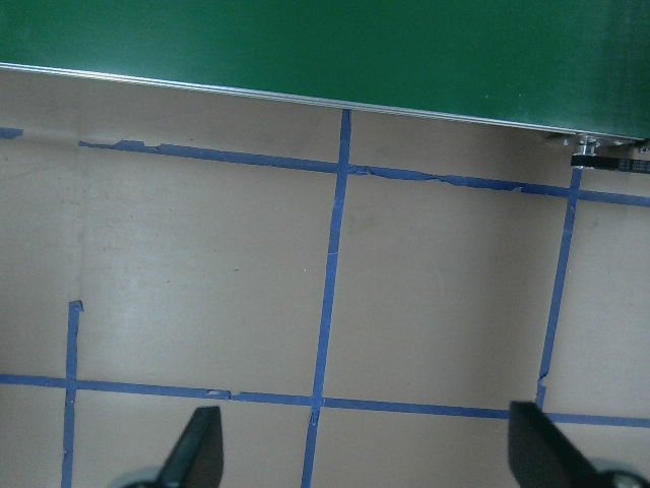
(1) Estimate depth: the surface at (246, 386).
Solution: 0.483 meters
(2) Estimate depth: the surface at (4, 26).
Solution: 0.364 meters
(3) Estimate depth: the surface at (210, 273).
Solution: 0.467 meters
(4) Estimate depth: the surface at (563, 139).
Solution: 0.454 meters
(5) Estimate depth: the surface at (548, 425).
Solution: 0.127 meters
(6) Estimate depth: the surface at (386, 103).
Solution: 0.390 meters
